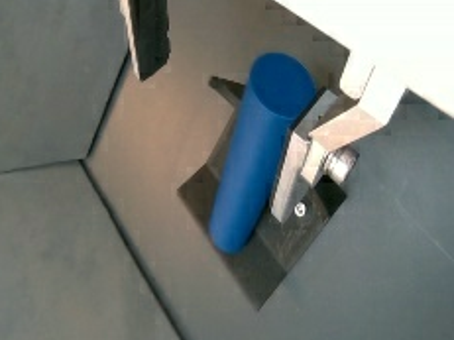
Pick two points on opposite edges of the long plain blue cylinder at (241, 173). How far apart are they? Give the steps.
True span ≈ 14.7 cm
Edge pixels: (212, 239), (292, 60)
Apparent span = √((292 - 212)² + (239 - 60)²) = 196 px
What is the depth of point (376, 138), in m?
0.25
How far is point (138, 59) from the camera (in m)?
0.16
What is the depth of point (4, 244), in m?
0.42
